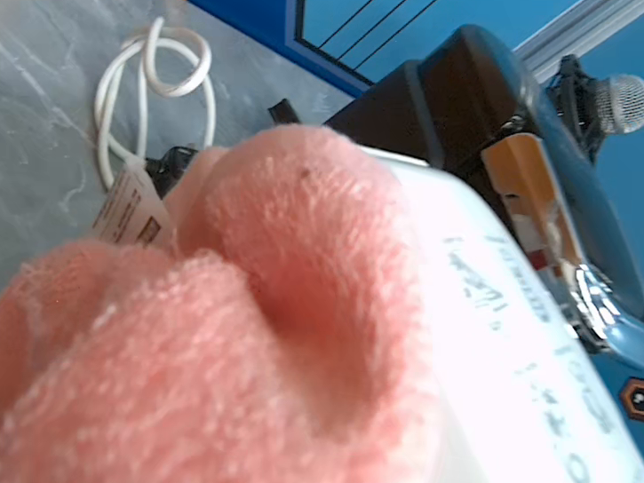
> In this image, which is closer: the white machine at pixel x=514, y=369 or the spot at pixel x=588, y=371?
The white machine at pixel x=514, y=369
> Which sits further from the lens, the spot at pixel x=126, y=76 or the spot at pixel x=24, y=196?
The spot at pixel x=126, y=76
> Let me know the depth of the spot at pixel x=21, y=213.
13.3 inches
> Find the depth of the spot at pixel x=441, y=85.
14.0 inches
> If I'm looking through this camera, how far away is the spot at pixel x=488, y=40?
14.2 inches
